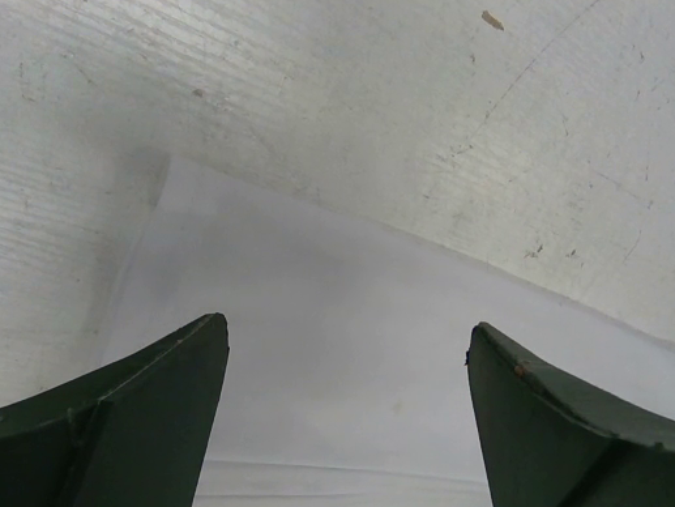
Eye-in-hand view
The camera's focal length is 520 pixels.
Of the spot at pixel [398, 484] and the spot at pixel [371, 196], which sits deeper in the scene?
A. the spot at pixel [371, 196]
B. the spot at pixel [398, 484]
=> B
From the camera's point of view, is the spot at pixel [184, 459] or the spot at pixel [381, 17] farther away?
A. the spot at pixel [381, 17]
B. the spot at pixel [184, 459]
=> A
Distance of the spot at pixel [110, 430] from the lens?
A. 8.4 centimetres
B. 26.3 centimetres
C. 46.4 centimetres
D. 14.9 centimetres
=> A
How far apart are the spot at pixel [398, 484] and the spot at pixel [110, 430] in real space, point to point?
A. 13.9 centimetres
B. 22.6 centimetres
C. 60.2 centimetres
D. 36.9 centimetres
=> B
